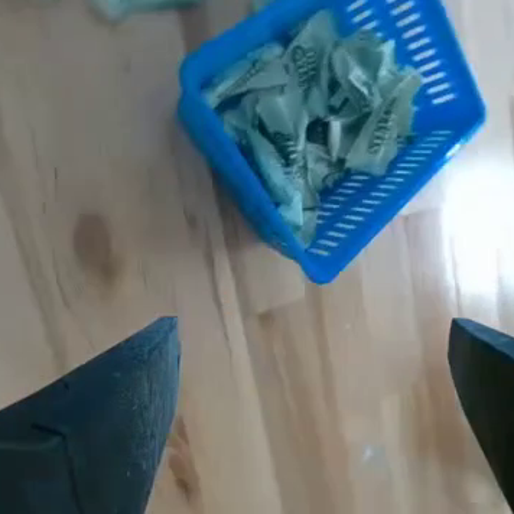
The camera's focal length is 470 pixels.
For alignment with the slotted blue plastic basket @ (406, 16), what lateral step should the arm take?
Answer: Should be 2.2 inches right.
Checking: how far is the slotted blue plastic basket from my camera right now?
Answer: About 9.9 inches from the camera.
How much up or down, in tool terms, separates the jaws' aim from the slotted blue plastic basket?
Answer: You need 3.5 inches up.
